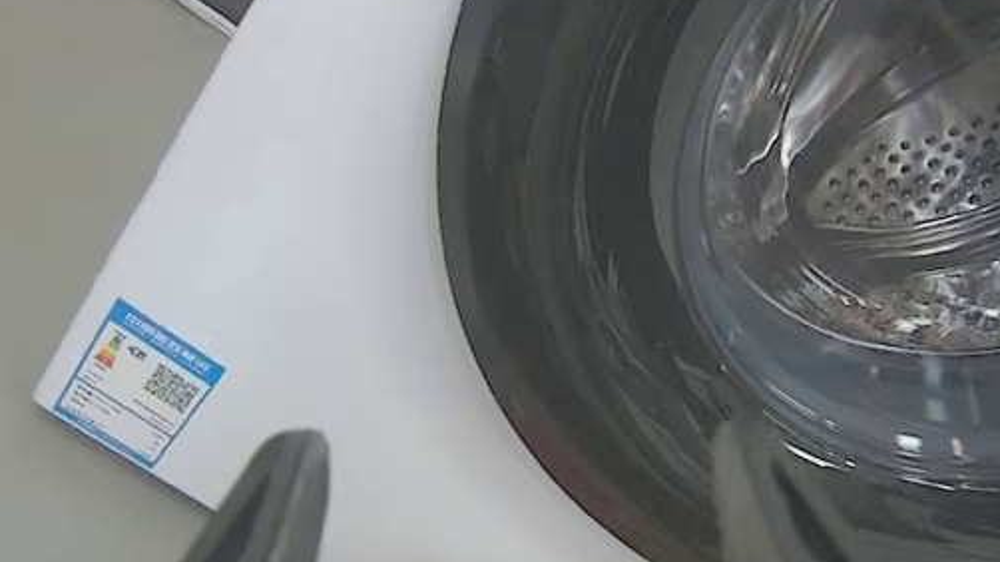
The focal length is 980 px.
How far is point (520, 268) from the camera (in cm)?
44.5
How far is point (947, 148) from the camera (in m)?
0.45
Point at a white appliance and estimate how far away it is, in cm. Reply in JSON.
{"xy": [269, 323], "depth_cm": 51.6}
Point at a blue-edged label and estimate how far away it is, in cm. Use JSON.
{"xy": [146, 377], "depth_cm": 55.5}
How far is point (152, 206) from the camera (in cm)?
48.6
